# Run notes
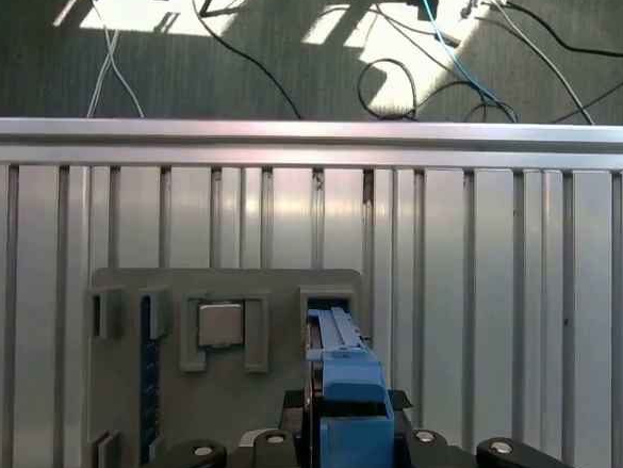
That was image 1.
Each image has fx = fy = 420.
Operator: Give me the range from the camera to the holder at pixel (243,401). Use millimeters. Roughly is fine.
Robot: Close to 315 mm.
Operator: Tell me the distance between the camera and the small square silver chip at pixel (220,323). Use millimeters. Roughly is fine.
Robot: Its depth is about 310 mm.
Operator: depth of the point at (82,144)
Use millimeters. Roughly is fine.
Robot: Depth: 337 mm.
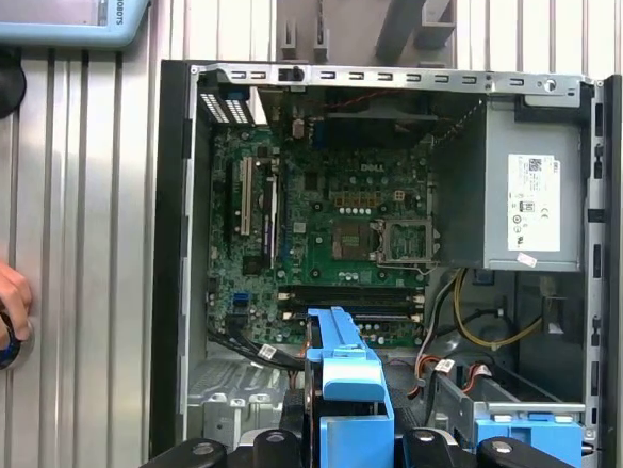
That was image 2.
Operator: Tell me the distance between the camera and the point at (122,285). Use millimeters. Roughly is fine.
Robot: It's about 492 mm away.
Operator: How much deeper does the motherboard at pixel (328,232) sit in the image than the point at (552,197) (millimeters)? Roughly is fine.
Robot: About 138 mm further away.
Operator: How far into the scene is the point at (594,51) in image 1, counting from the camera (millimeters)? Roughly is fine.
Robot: Looks like 1215 mm.
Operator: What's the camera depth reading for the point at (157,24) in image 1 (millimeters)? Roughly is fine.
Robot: That's 1199 mm.
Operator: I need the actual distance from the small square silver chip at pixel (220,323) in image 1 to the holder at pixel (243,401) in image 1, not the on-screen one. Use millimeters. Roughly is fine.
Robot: Best guess: 62 mm.
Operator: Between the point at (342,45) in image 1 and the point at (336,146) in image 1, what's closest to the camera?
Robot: That would be the point at (336,146) in image 1.
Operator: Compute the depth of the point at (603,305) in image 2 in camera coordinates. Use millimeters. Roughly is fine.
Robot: Roughly 323 mm.
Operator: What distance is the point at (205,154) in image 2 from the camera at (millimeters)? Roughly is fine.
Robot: Its depth is about 464 mm.
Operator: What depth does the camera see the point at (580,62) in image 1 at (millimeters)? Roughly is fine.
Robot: Close to 1213 mm.
